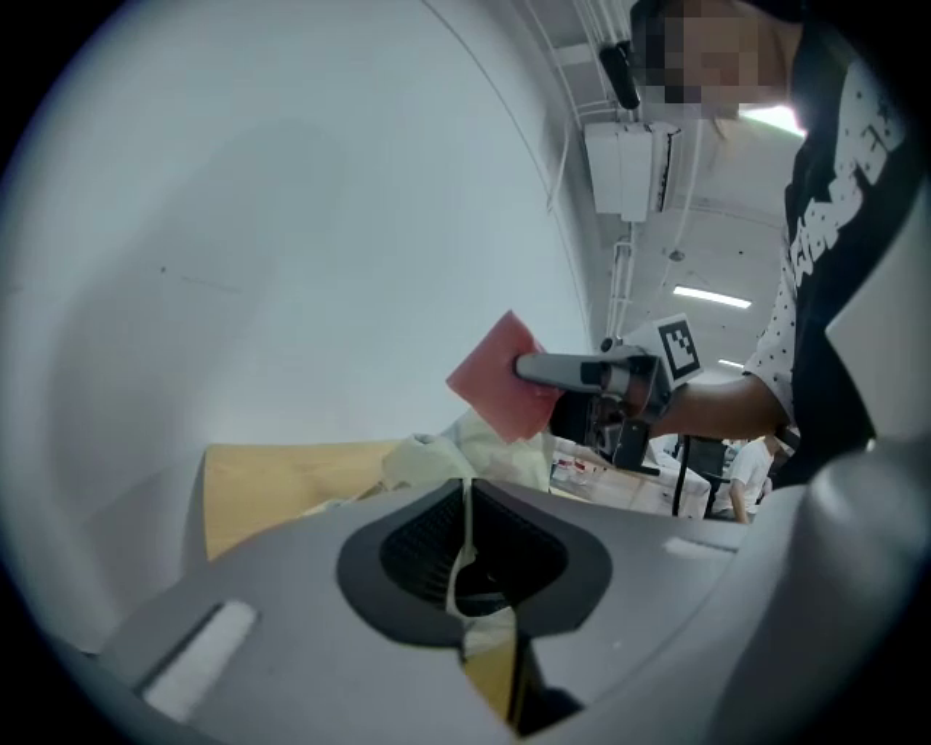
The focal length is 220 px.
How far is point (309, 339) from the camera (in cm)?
34.9
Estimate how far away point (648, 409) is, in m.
0.160
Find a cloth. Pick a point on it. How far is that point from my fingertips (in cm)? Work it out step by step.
Where the fingertips would meet: at (481, 469), depth ≈ 11.0 cm
Cloth: at (501, 380), depth ≈ 21.1 cm
Ahead = object depth - fingertip depth = 21.1 - 11.0 = 10.1 cm
Right of the fingertips ≈ 2.6 cm
Down from the fingertips ≈ -4.2 cm
Straight-line distance = √(ahead² + right² + down²) = √(10.1² + 2.6² + (-4.2)²) = 11.2 cm
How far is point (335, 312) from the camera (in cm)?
37.9
